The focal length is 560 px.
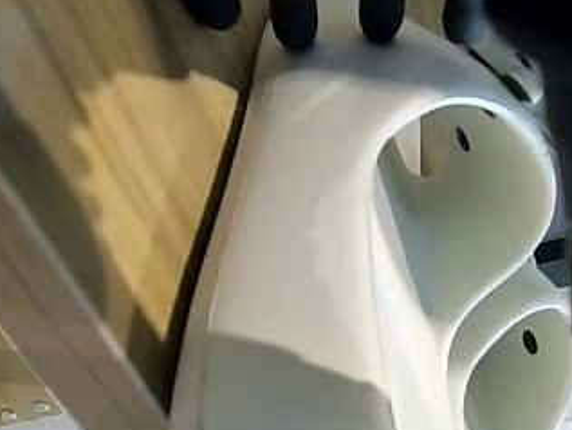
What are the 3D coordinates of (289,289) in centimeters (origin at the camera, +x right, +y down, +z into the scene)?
(0.1, 1.3, 9.6)

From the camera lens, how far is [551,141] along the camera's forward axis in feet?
0.243

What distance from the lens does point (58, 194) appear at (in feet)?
0.334

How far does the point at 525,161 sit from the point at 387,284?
72mm

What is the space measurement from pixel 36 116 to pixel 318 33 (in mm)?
76

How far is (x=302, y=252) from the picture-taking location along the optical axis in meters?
0.100

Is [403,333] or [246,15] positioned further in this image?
[246,15]

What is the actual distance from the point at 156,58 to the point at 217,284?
66 millimetres

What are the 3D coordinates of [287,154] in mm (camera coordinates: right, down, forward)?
(1, -12, 117)

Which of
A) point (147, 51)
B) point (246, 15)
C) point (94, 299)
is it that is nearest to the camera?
point (94, 299)

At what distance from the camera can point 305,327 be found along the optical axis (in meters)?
0.092

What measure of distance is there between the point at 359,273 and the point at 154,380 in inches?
1.77

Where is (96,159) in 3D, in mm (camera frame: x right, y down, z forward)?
(-35, -10, 112)

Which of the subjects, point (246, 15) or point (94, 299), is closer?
point (94, 299)

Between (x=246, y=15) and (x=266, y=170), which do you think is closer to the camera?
(x=266, y=170)

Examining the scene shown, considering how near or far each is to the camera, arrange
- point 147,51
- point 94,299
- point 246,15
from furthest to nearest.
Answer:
point 246,15 → point 147,51 → point 94,299

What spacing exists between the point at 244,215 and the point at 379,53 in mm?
60

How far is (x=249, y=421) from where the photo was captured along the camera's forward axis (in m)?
0.084

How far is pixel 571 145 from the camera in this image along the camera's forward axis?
0.228 feet

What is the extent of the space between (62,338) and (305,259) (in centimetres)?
4.7

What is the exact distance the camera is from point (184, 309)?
0.118 meters

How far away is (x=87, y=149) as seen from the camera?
11.1 centimetres

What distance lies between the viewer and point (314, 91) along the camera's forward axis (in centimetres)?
13.0
